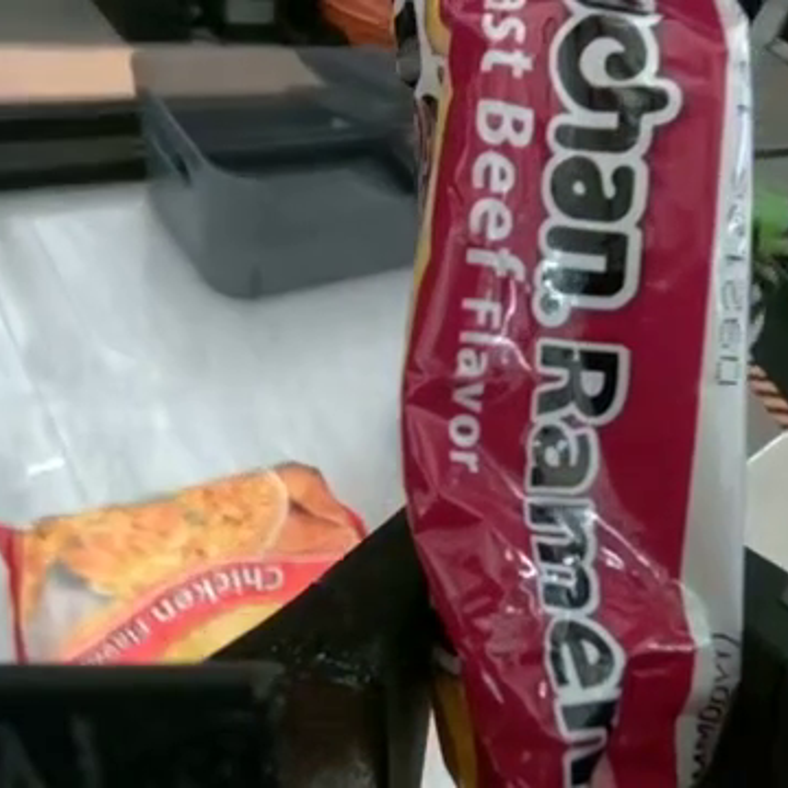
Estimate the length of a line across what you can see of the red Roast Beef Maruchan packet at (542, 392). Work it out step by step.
Real span ≈ 3.2 cm
Edges: (403, 389), (743, 397)
Apparent span = √((743 − 403)² + (397 − 389)²) = 340 px
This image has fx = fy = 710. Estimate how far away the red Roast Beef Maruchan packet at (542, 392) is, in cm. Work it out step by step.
Depth = focal length × real span ÷ apparent span = 710 × 3.2 ÷ 340 = 6.7 cm
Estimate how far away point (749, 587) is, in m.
0.07
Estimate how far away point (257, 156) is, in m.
0.48
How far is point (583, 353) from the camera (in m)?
0.07
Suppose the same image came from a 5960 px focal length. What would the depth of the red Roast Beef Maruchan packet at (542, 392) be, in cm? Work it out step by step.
Depth = focal length × real span ÷ apparent span = 5960 × 3.2 ÷ 340 = 56.1 cm
